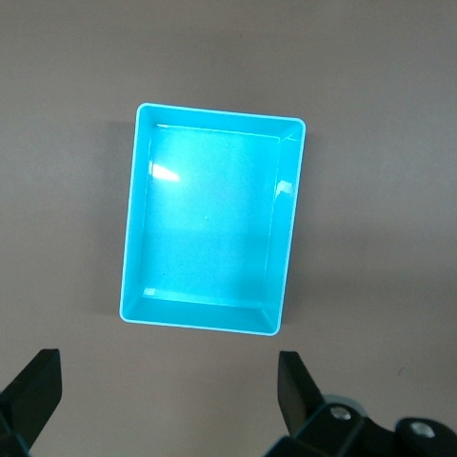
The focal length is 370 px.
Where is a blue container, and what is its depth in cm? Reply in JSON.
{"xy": [209, 224], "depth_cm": 63.9}
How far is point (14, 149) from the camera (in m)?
0.62
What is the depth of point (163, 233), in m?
0.64
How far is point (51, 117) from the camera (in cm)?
61.9
